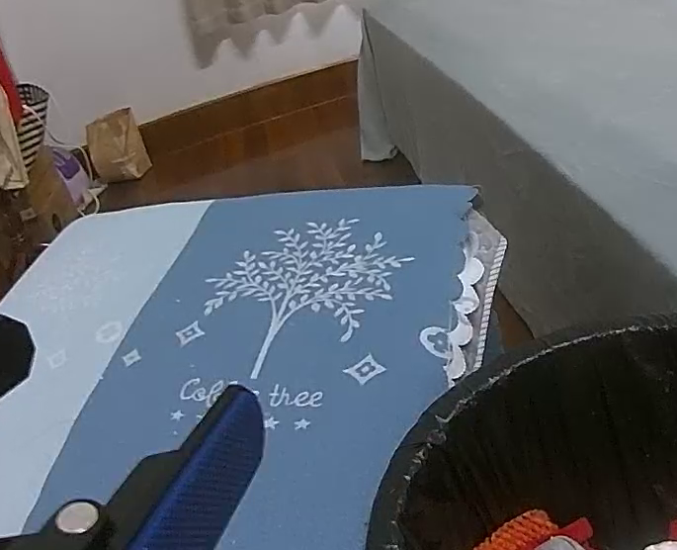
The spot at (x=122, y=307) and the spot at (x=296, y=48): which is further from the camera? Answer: The spot at (x=296, y=48)
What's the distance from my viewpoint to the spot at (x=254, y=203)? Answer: 28.9 inches
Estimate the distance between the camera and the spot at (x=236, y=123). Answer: 96.8 inches
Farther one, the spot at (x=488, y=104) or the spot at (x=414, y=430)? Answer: The spot at (x=488, y=104)
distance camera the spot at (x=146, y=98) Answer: 92.8 inches
